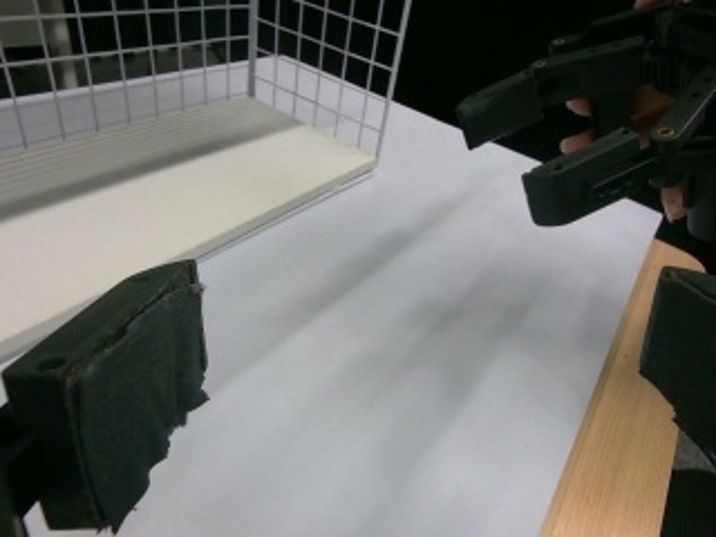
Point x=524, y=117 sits 233 mm from the camera.
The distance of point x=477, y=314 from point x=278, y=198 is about 158 mm.
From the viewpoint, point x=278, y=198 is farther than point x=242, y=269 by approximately 45 mm.
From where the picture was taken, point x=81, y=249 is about 270 mm away.
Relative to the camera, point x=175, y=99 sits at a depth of 455 mm.
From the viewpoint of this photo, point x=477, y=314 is 305 mm away.
